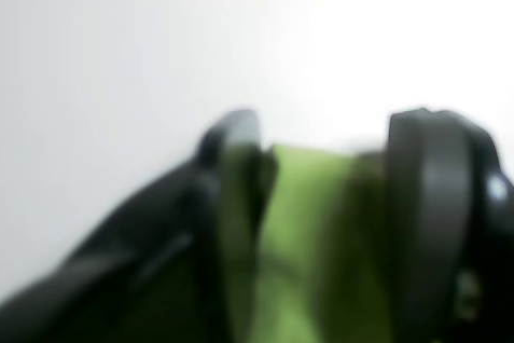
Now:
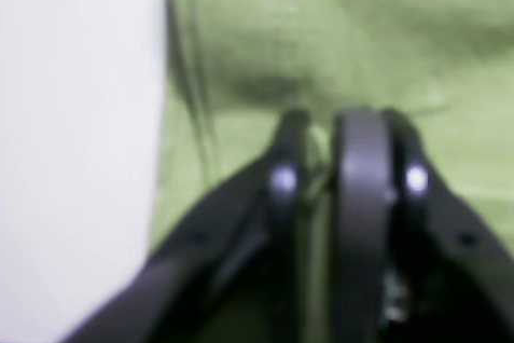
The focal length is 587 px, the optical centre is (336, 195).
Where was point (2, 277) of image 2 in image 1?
out of view
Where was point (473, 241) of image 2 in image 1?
on the gripper
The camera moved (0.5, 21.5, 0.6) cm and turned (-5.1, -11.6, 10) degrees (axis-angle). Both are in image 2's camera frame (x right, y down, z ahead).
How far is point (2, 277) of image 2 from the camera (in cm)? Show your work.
In image 1: out of view, so can't triangulate
Depth ≈ 12.9 cm
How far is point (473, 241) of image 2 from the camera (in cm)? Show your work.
In image 1: it moves with the camera, so can't triangulate
Depth ≈ 8.7 cm
